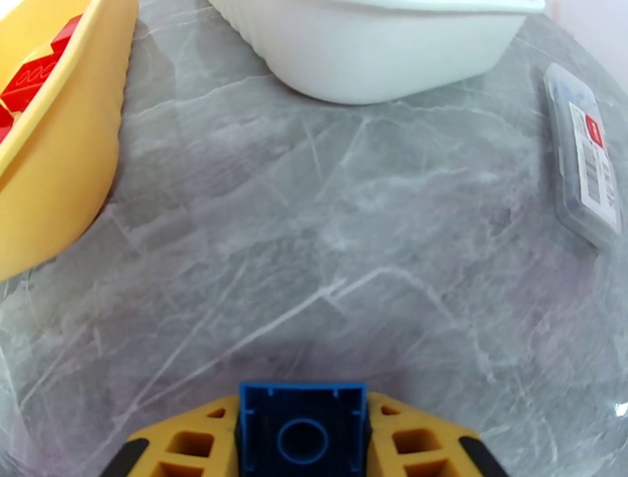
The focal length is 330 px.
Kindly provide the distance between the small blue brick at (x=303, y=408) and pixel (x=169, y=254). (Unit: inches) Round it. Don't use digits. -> three inches
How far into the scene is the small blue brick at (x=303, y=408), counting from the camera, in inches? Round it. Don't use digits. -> three inches
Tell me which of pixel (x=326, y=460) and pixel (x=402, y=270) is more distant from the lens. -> pixel (x=402, y=270)
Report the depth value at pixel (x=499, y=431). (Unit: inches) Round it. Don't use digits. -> three inches
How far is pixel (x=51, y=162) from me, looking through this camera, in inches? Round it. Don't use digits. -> three inches
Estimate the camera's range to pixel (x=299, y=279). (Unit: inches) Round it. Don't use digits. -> four inches
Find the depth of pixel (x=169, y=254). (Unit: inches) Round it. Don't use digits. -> four inches
